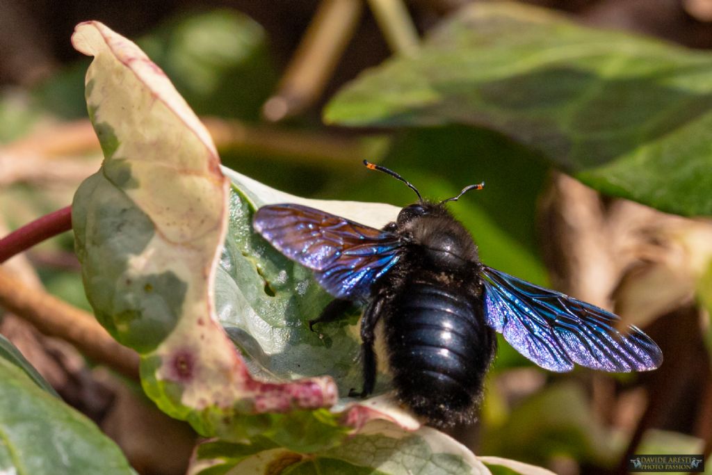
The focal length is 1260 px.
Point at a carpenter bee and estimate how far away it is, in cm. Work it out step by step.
Pixel: (444, 305)
Edges: (254, 226), (652, 368)
Size in the image = sqrt((652 - 254)^2 + (368 - 226)^2) = 423 px
True size: about 3.8 cm
Depth = focal length * true size / size in the image = 1260 * 3.8 / 423 = 11.3 cm
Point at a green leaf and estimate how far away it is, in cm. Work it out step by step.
Pixel: (179, 261)
Edges: (79, 26), (286, 446)
Size in the image = sqrt((286 - 79)^2 + (446 - 26)^2) = 468 px
True size: about 3.6 cm
Depth = focal length * true size / size in the image = 1260 * 3.6 / 468 = 9.7 cm
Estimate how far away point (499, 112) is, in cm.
15.2
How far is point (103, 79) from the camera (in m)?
0.101
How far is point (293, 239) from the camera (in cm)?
10.4
